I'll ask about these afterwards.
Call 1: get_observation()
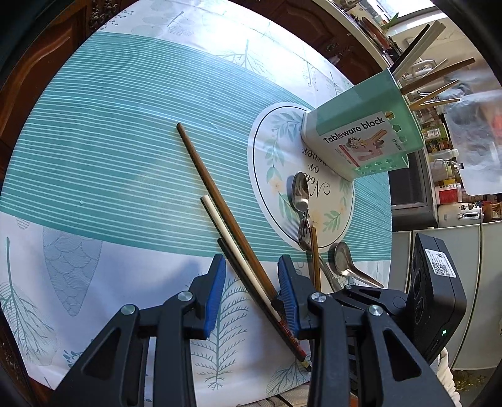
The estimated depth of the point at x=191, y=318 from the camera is 7 cm.
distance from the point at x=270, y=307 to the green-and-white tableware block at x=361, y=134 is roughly 21 cm
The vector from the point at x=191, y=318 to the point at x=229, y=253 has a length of 9 cm.
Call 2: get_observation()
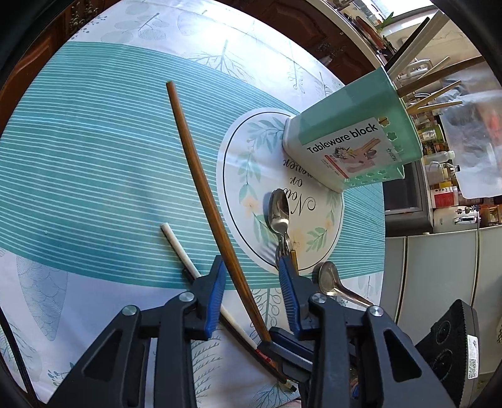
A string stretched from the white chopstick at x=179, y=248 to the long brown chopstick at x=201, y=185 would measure 6 cm.
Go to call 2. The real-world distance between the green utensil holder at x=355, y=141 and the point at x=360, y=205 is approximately 19 cm.
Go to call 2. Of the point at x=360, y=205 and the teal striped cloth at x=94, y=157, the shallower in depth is the teal striped cloth at x=94, y=157.
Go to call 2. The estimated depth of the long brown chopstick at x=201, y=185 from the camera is 10 cm.
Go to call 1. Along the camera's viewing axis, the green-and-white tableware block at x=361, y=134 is 18 cm out.
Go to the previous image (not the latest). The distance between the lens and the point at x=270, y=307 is 17 cm.
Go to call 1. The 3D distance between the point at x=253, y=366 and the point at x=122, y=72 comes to 33 cm.
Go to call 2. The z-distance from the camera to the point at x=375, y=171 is 18 cm.
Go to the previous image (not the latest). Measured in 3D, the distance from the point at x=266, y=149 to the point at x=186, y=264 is 14 cm.
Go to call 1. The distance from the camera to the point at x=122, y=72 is 12 cm.
